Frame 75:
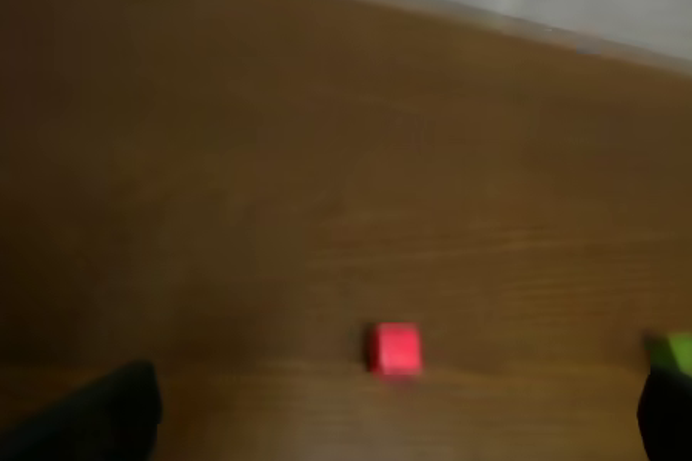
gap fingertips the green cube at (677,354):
36 cm
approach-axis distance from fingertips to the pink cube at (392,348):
17 cm
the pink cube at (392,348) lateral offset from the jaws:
left: 1 cm
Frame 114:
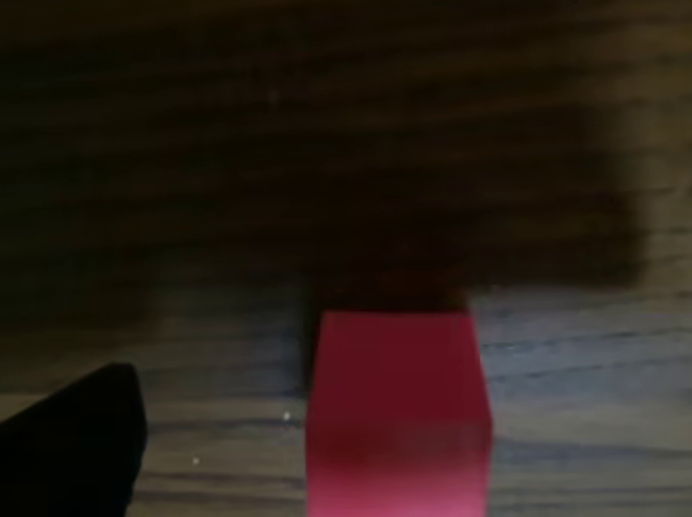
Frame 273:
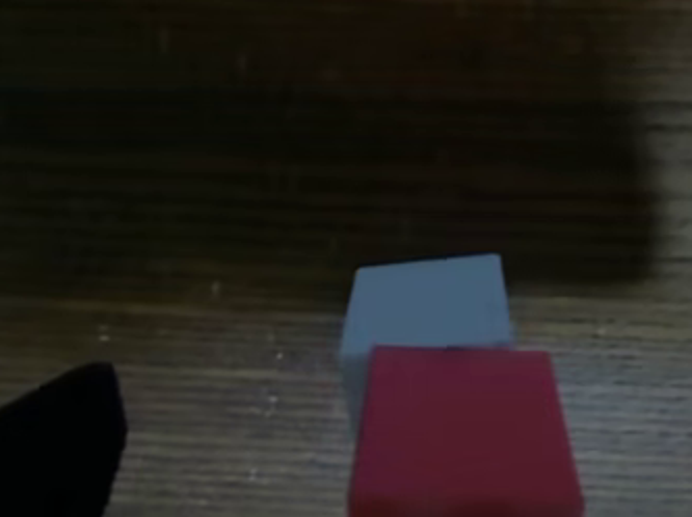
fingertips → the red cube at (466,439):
2 cm
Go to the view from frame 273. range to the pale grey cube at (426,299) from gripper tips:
2 cm
